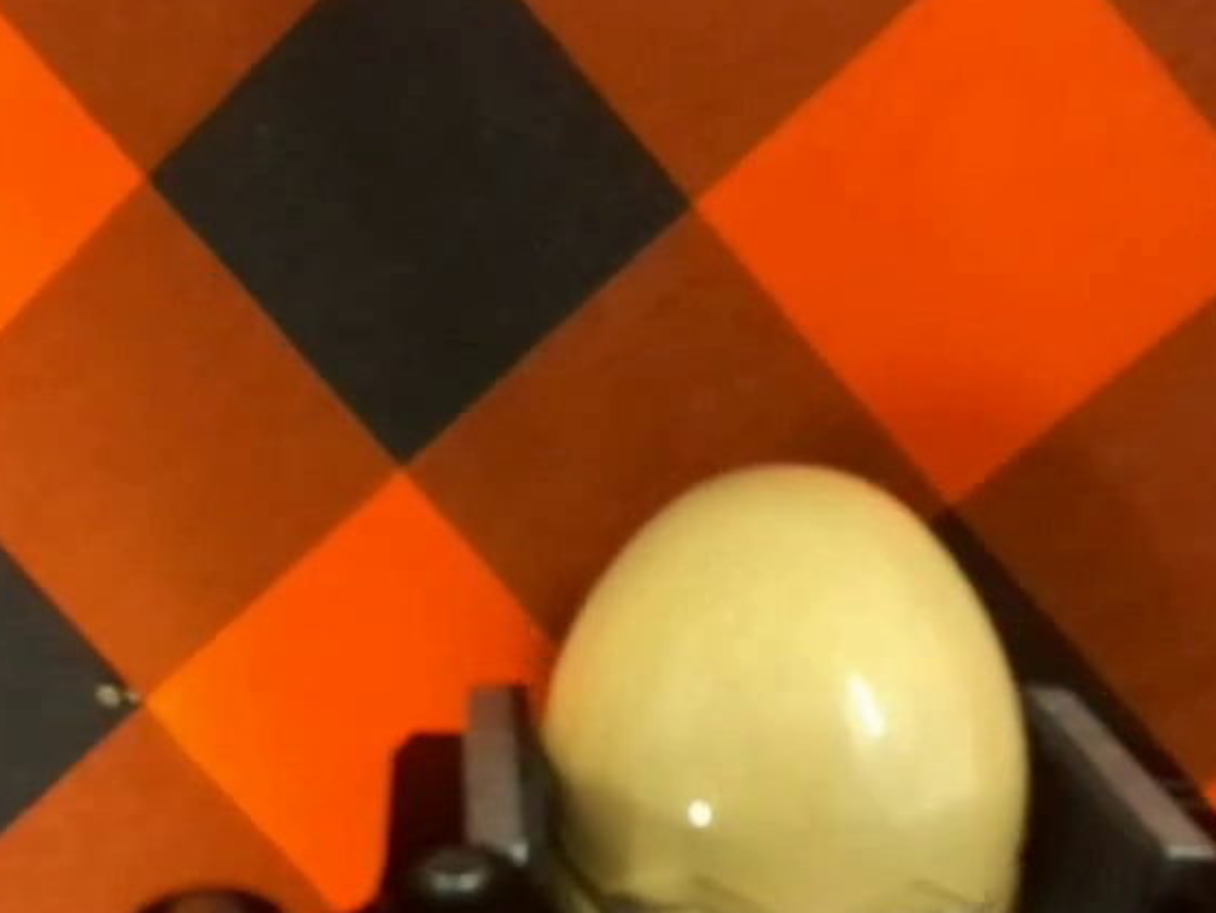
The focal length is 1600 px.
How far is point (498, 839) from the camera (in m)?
0.134
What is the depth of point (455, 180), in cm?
16.7
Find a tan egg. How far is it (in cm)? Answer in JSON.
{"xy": [784, 717], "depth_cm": 13.7}
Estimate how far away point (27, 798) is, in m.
0.191
